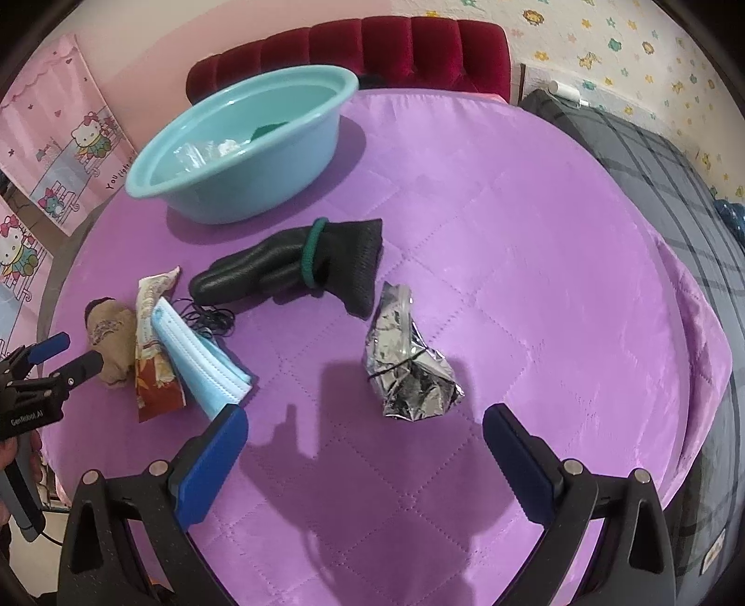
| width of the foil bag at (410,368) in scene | 36 millimeters |
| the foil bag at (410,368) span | 68 millimeters |
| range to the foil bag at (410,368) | 147 millimeters |
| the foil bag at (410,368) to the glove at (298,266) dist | 94 millimeters |
